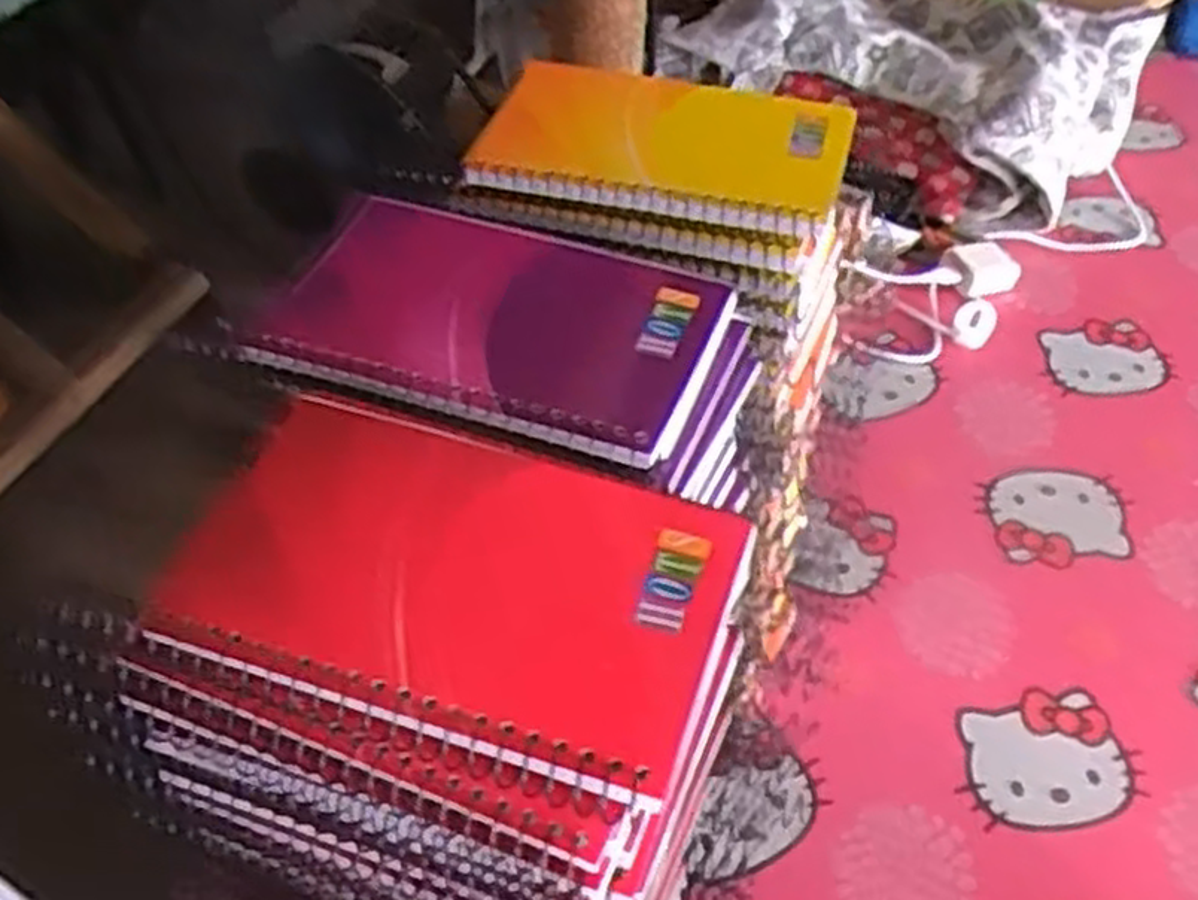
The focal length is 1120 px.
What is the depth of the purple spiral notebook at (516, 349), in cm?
35.0
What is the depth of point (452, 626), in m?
0.273
